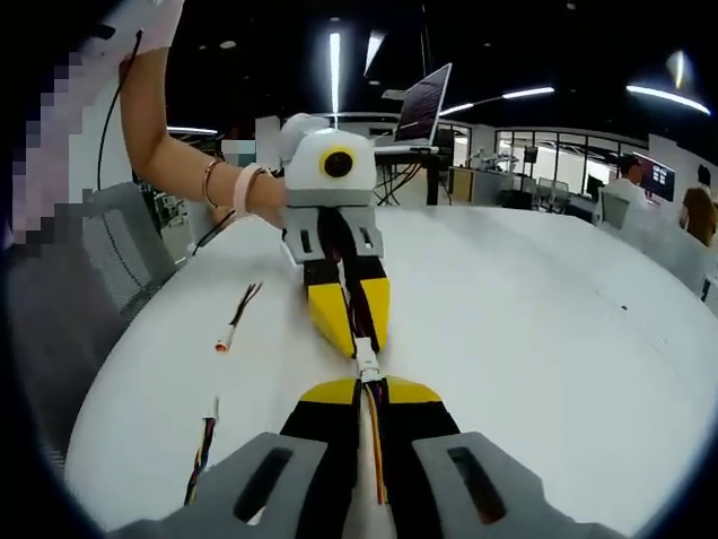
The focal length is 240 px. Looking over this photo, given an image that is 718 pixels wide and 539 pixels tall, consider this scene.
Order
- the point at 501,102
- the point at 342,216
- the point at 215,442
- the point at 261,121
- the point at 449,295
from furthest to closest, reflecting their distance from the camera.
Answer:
the point at 261,121, the point at 501,102, the point at 449,295, the point at 342,216, the point at 215,442

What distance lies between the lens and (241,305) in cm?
21.1

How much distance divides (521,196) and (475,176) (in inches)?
40.14

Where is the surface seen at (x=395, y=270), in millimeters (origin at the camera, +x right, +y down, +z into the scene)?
(42, 1, 270)

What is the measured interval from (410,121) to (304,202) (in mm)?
634

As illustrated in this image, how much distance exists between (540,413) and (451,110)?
666.9 cm

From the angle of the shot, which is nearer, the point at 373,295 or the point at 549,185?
the point at 373,295

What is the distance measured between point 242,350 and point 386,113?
6652 millimetres

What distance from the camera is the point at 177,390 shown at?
0.377 feet

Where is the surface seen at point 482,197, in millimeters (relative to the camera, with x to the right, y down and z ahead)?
(2585, -1534, 4363)

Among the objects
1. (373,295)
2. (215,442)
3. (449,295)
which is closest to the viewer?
(215,442)

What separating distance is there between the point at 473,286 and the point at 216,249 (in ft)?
1.300

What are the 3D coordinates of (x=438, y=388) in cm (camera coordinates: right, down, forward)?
(4.8, 7.3, 12.7)

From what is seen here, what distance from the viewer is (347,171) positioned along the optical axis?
0.178 meters

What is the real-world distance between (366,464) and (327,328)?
8.2cm

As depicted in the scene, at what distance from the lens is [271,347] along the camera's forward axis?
0.163 m

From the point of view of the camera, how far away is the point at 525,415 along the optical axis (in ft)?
0.314

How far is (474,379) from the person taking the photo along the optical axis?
0.129 meters

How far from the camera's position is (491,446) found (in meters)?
0.046

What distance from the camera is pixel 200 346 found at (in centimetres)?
15.8

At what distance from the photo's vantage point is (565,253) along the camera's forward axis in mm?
313

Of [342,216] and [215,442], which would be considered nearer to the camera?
[215,442]

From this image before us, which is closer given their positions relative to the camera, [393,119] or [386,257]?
[386,257]
